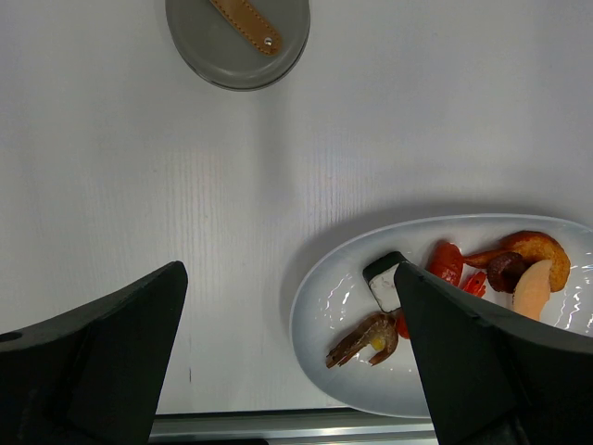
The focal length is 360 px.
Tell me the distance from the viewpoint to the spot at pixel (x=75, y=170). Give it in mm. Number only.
296
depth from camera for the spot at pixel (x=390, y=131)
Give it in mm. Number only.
309
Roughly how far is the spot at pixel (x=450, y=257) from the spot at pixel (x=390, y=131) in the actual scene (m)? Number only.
0.120
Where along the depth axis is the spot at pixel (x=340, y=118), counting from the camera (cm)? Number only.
30.3
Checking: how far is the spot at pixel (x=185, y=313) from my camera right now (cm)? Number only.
33.0
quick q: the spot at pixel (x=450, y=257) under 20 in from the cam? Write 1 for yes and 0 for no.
1
